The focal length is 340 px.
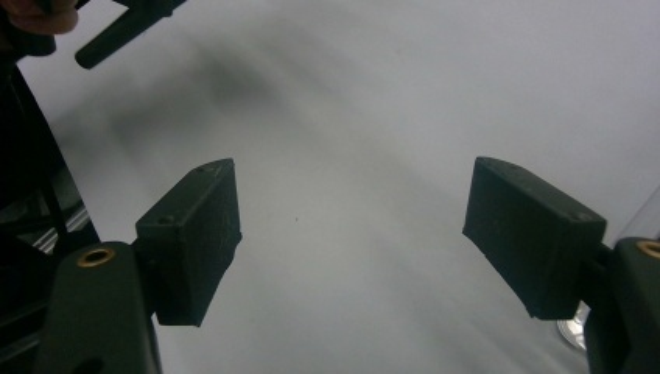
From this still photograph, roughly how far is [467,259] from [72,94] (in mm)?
405

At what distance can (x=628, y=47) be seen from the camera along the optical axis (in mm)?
189

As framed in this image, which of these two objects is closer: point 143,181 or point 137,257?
point 137,257

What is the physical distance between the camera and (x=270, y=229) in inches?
8.12

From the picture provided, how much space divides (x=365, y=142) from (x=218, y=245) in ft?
0.467

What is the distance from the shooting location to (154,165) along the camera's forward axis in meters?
0.262

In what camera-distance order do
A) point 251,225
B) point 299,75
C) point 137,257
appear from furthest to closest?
1. point 299,75
2. point 251,225
3. point 137,257

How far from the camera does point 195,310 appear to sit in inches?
3.01

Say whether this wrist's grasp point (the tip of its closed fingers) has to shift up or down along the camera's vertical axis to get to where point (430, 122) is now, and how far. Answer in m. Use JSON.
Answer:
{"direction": "up", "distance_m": 0.046}

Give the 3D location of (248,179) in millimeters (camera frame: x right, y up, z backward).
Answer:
(-55, 4, -228)

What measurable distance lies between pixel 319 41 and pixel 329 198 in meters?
0.139

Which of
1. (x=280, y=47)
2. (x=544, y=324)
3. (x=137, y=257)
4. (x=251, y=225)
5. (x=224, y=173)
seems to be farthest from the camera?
(x=280, y=47)

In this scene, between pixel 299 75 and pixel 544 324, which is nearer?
pixel 544 324

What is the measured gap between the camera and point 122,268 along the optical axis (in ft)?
0.218

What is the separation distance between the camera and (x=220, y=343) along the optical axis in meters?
0.184

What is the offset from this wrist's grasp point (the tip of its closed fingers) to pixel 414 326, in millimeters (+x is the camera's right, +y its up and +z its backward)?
(31, -59, -47)

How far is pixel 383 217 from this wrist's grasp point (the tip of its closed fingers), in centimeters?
7.9

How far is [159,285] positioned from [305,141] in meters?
0.164

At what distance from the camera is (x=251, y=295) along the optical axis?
0.626 ft

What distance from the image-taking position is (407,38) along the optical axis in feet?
0.795

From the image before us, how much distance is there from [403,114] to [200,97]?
0.173 metres

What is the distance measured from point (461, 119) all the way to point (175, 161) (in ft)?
0.674

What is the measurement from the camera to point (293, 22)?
289 millimetres

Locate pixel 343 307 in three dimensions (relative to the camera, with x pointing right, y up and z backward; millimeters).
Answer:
(7, -62, -173)

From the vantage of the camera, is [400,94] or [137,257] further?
[400,94]

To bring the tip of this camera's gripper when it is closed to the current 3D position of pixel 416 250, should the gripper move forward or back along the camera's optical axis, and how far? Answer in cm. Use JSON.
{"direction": "forward", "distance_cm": 6.2}

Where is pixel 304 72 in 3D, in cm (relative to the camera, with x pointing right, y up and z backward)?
(-1.9, 8.7, -25.8)
